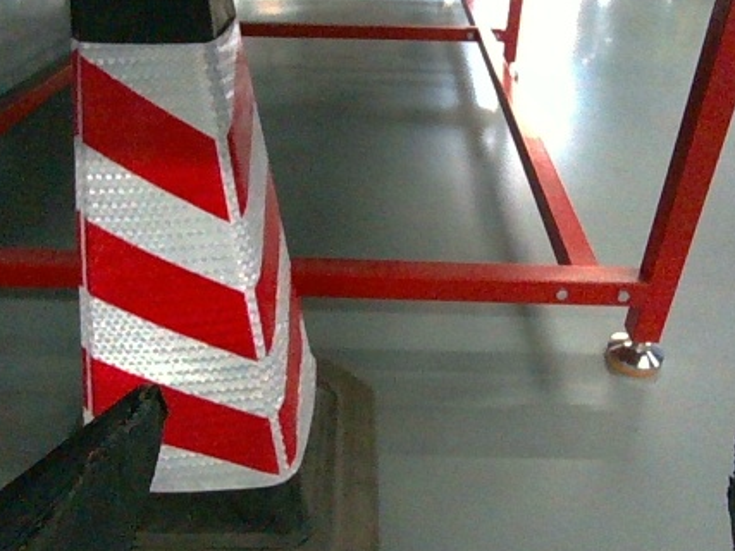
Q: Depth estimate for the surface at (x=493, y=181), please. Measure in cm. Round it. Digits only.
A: 151
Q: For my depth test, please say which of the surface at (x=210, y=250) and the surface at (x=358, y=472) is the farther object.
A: surface at (x=358, y=472)
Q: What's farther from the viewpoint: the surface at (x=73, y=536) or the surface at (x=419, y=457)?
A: surface at (x=419, y=457)
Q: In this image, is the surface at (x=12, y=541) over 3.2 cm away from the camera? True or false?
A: true
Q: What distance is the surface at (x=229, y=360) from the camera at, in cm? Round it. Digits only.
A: 61
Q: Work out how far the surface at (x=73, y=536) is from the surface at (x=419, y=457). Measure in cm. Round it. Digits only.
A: 80
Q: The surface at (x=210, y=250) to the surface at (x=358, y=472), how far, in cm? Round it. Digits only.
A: 35
